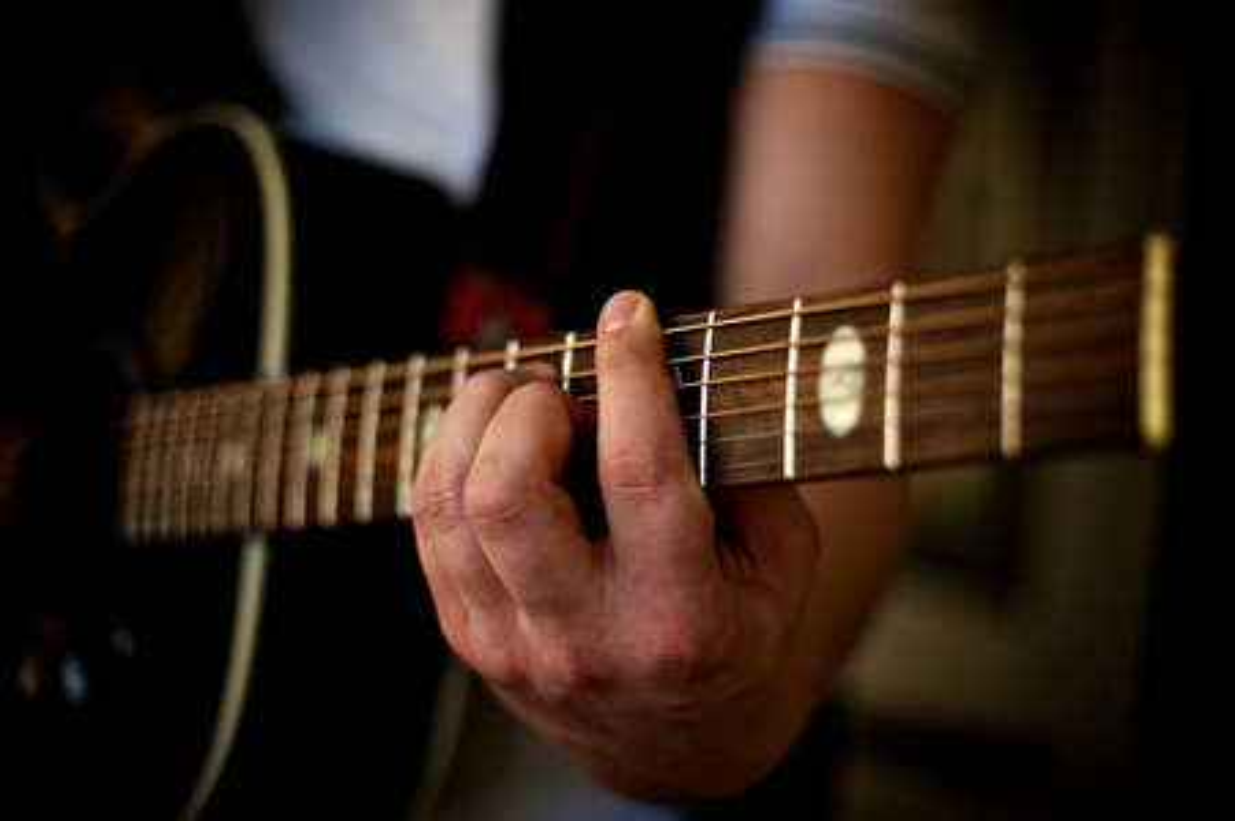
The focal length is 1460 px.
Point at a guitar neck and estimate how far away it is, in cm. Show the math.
Pixel: (729, 400)
Opposite edges: (121, 466), (1165, 343)
Span in pixels = √((1165 − 121)² + (466 − 343)²) = 1051 px
True span ≈ 30.0 cm
Depth = focal length × true span ÷ span in pixels = 1460 × 30.0 ÷ 1051 = 41.7 cm
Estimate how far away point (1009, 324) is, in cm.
38.0
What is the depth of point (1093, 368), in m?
0.363
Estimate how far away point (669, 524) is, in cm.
43.7
